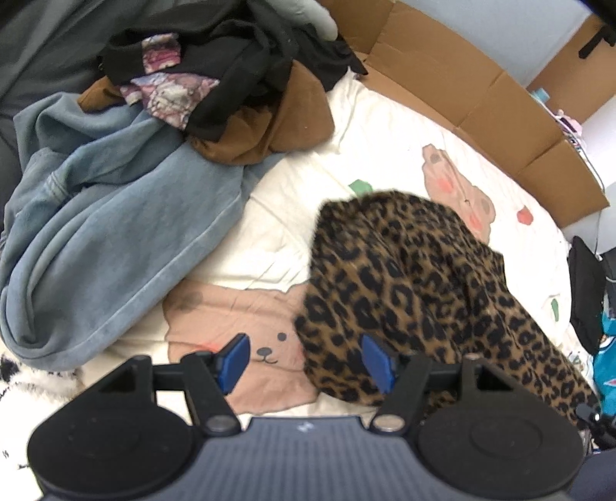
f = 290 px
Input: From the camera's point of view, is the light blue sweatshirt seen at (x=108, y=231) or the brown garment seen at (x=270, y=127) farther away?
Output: The brown garment is further away.
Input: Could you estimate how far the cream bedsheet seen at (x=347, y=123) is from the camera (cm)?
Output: The depth is 46.1 cm.
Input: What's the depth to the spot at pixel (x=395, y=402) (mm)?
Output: 72 mm.
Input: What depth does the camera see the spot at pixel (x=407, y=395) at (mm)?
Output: 75 mm, roughly.
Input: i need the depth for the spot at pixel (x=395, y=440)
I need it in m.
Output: It's about 0.055 m away.
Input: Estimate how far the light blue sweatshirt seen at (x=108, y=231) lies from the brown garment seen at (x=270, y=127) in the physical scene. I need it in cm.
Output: It's about 26.7 cm.
